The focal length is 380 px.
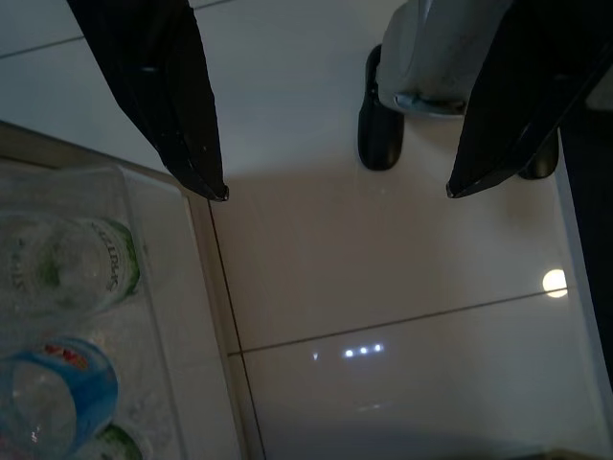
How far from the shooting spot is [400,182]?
2.005 ft

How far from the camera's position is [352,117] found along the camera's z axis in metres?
0.60

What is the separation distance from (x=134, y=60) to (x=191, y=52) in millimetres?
17

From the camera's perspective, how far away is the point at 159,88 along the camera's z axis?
2.74 inches

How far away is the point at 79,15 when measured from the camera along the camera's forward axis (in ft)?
0.20

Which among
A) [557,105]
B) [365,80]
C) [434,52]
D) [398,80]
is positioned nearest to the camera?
[557,105]

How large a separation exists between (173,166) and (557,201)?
2.228ft

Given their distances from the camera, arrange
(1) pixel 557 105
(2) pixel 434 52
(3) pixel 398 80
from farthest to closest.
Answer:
(3) pixel 398 80 > (2) pixel 434 52 > (1) pixel 557 105

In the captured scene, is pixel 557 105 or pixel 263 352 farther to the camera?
pixel 263 352

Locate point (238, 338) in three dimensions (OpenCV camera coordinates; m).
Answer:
(-0.113, 0.170, 0.633)

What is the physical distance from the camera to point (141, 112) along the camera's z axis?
2.90 inches

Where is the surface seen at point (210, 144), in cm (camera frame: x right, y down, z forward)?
(-2.5, -2.4, 9.7)

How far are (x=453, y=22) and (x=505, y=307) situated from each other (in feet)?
1.67

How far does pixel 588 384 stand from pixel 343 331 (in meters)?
0.41

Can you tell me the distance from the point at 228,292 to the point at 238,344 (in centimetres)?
8.9

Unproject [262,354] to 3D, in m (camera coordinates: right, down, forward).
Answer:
(-0.073, 0.196, 0.634)

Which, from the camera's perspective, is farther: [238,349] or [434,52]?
[238,349]

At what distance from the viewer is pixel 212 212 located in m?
0.62

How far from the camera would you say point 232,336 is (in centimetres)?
63.2

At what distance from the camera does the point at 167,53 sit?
0.07 metres

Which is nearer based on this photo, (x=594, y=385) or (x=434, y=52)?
(x=434, y=52)

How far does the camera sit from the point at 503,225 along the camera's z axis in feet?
2.02

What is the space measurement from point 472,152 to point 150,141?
0.08 m
